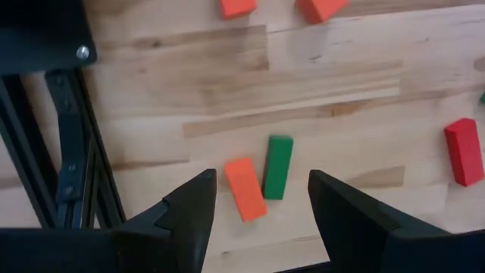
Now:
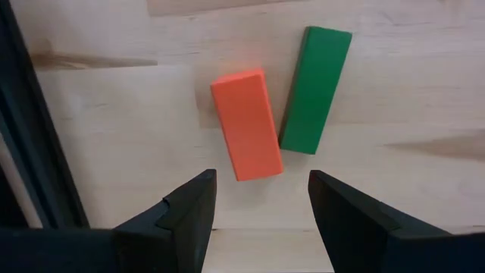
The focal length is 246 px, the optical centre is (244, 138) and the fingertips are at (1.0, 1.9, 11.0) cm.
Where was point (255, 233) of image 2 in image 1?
[251, 251]
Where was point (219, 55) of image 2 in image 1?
[225, 153]
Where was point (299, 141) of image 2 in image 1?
[273, 194]
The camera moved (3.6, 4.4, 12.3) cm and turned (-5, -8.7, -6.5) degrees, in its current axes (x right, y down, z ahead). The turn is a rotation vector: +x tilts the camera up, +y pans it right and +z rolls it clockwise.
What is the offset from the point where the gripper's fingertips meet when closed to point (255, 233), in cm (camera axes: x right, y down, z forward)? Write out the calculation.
Same point in image 1: (251, 251)
Lens distortion: small, but the point shifts too little to triangulate reliably
Estimated depth ≈ 20.7 cm
Right of the camera = (x − centre x) × depth / focal length = (255 − 244) × 20.7 / 246 = 0.9 cm
Down from the camera = (y − centre y) × depth / focal length = (233 − 138) × 20.7 / 246 = 8.0 cm
Offset = (right, down, depth) − fingertips = (0.9, 8.0, 20.7) − (1.0, 1.9, 11.0) = (-0.1, 6.1, 9.7) cm
If I closed now, would that point be between the fingertips? no
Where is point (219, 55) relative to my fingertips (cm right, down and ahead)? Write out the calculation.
Same point in image 1: (225, 153)
Lens distortion: small
Corrected for the turn = (225, 153) rotated by (5, 8.7, 6.5) degrees = (262, 131)
Parallax in y = 131 − 55 = 76 px
Pixels from centre = 131 − 138 = -7 px
Depth = (focal length × move down − pixels from centre × move ahead) / parallax = (246 × 4.4 − (-7) × 12.3) / 76 = (1082.4 − (-86.1)) / 76 = 1168.5 / 76 = 15.4 cm
Right of the camera = (x − centre x) × depth / focal length = (219 − 244) × 15.4 / 246 = -1.6 cm
Down from the camera = (y − centre y) × depth / focal length = (55 − 138) × 15.4 / 246 = -5.2 cm
Offset = (right, down, depth) − fingertips = (-1.6, -5.2, 15.4) − (1.0, 1.9, 11.0) = (-2.6, -7.1, 4.4) cm
If I closed now, would that point be between the fingertips? no
